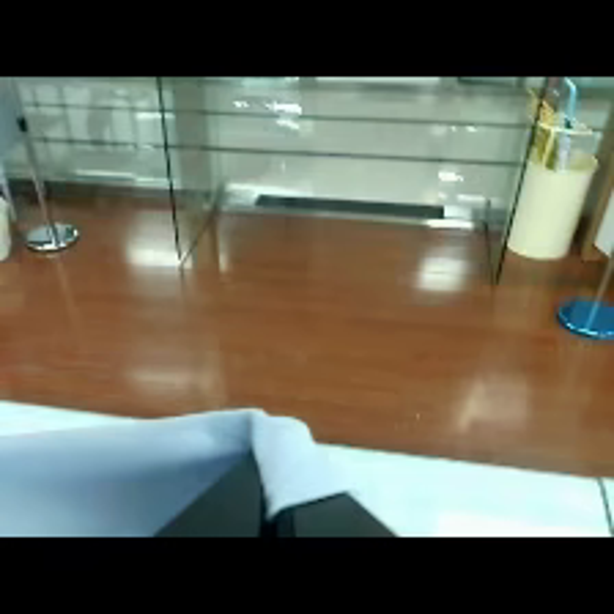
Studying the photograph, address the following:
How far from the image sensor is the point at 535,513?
2.774 ft

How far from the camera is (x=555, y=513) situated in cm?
84.5

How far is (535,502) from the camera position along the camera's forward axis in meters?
0.86

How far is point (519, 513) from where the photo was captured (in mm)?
846

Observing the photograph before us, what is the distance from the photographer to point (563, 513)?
2.773 ft

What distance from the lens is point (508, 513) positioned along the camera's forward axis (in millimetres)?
846

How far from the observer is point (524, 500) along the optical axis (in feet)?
2.83
